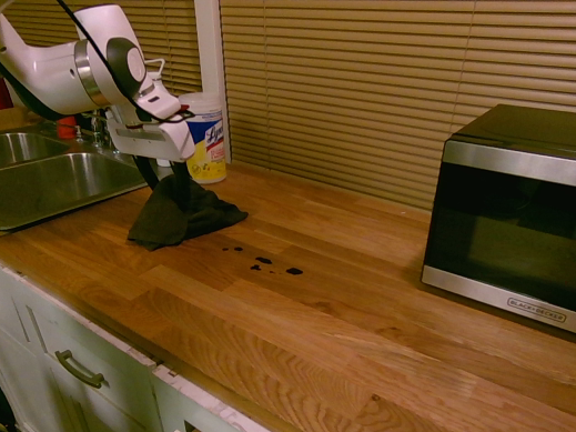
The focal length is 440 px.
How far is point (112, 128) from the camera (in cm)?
84.3
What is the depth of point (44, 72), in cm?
62.8
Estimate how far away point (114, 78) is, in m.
0.633
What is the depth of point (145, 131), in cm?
79.2
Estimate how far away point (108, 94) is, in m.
0.651
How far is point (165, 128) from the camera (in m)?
0.744
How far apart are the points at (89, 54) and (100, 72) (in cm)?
2.7
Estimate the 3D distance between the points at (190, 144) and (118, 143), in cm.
18.3
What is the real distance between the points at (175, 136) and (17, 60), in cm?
24.4
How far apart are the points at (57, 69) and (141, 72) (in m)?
0.119
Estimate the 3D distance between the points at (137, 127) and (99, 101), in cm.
12.1
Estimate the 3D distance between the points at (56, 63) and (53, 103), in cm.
5.6
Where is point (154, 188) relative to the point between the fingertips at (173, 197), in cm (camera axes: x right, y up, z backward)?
-4.1, 1.9, -0.6
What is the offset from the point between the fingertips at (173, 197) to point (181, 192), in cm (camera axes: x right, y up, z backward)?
2.8, 0.1, 4.8
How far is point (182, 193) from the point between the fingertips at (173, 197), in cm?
5.6
